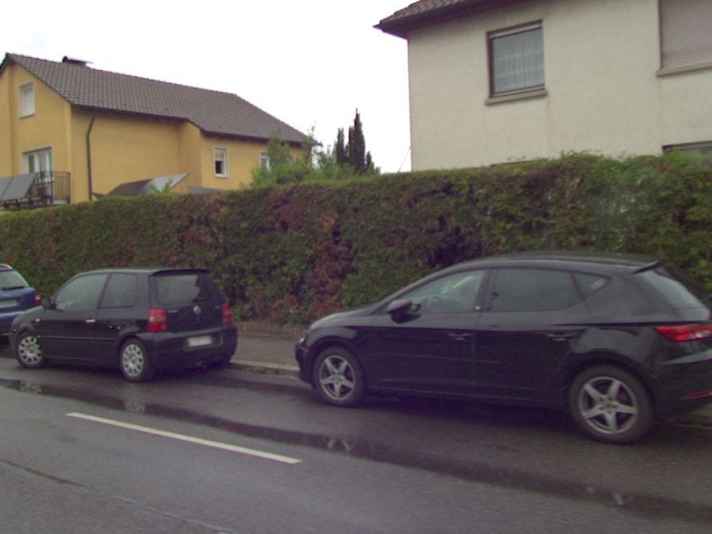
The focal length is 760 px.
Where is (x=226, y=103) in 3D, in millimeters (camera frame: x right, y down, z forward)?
(-6577, -7957, 37470)

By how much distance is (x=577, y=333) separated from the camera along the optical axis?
6.12m

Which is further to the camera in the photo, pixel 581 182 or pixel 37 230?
pixel 37 230

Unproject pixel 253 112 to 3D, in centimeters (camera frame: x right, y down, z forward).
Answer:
(-522, -758, 3787)

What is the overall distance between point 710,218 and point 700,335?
3749 mm

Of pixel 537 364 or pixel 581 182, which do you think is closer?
pixel 537 364

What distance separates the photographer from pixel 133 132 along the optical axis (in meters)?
30.1

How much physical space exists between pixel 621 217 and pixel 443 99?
8781 mm

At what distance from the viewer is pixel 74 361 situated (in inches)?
395

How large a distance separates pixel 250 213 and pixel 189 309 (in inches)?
150

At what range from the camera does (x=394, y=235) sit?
11.2 metres

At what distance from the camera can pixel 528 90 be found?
16308 millimetres

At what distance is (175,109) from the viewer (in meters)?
32.1

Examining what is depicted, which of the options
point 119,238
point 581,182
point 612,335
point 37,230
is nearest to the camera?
point 612,335

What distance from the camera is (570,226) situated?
9.79 m

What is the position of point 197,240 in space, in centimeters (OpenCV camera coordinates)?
(-292, -47, 1368)

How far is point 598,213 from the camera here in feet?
30.9

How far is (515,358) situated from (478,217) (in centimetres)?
425

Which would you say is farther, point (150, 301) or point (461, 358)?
point (150, 301)

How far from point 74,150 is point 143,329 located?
2093 cm

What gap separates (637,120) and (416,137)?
488 centimetres

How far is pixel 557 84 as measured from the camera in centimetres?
1588

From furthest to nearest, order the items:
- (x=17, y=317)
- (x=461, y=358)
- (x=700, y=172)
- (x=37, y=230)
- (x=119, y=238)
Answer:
(x=37, y=230)
(x=119, y=238)
(x=17, y=317)
(x=700, y=172)
(x=461, y=358)
